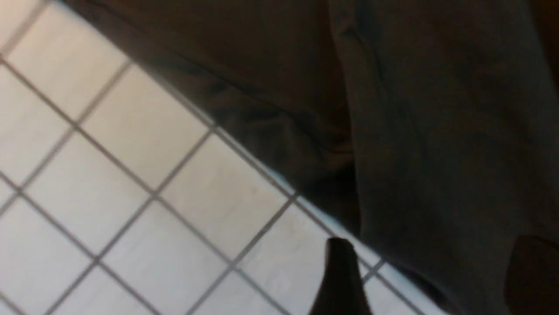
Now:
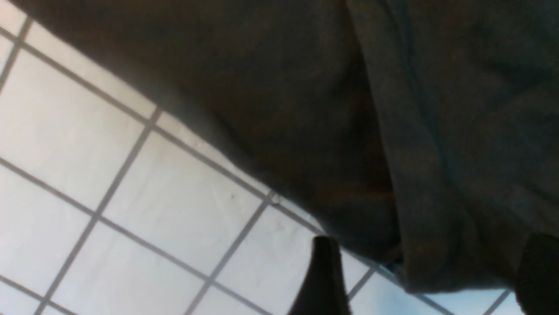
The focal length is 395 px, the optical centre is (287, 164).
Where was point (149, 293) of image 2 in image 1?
out of view
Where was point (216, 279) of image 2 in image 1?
out of view
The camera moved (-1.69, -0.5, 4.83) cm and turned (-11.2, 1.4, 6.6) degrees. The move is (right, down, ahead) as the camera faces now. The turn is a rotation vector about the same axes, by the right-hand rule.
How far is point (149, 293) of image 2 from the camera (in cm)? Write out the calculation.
In image 1: out of view, so can't triangulate
Estimated depth ≈ 15.8 cm
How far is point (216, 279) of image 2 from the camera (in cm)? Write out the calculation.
In image 1: out of view, so can't triangulate
Estimated depth ≈ 15.6 cm
